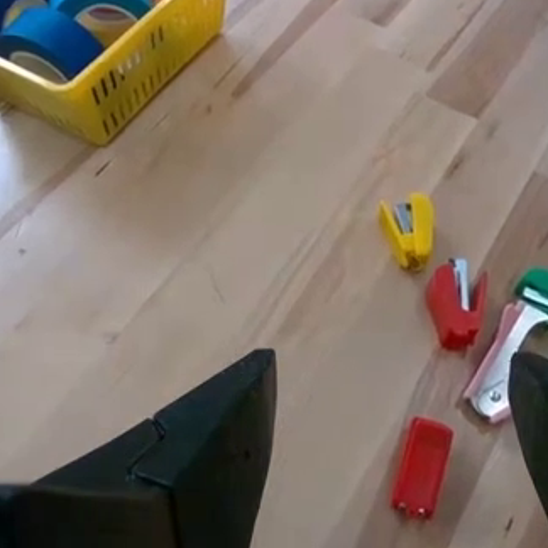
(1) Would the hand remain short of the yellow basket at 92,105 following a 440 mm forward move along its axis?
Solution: no
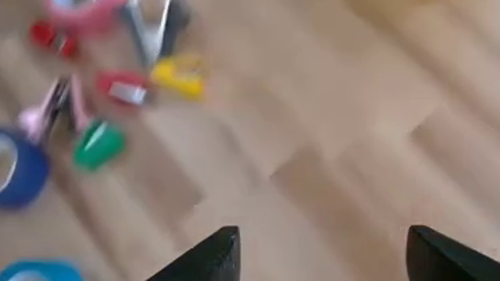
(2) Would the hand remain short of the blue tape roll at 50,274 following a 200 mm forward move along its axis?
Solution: no
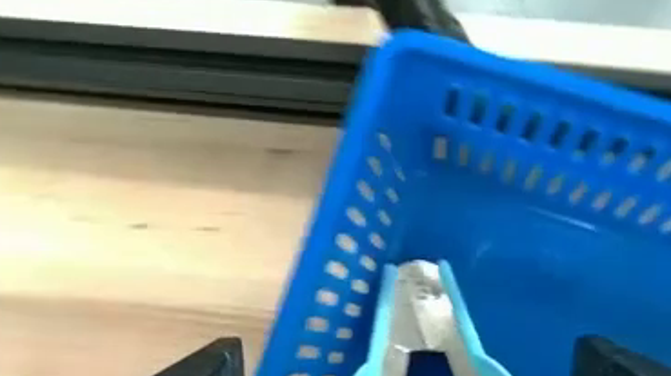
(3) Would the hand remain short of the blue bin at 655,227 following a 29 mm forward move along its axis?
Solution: yes
